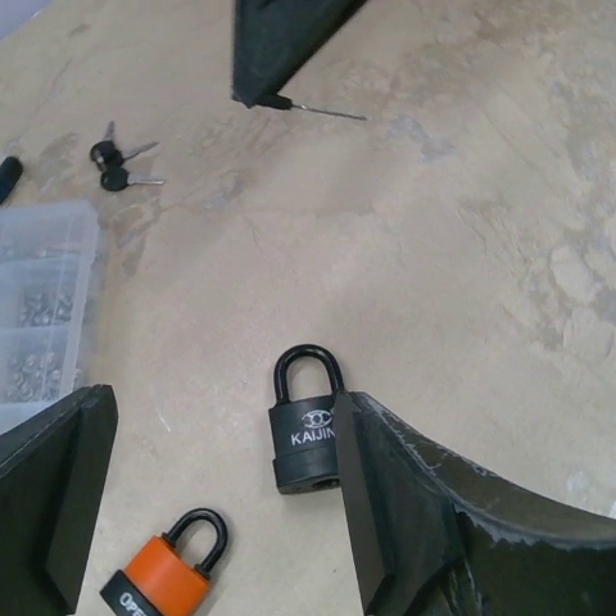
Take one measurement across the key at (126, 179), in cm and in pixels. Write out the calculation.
True size ≈ 5.2 cm
Edge pixels: (100, 179), (163, 179)
Apparent size = 163 - 100 = 63 px
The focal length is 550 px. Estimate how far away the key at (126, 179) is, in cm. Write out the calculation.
Depth = focal length * true size / apparent size = 550 * 5.2 / 63 = 45.4 cm
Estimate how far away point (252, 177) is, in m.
0.44
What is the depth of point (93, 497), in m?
0.13
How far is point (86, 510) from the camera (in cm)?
12.5
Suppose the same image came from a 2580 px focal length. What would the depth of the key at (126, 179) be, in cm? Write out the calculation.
Depth = focal length * true size / apparent size = 2580 * 5.2 / 63 = 213.0 cm
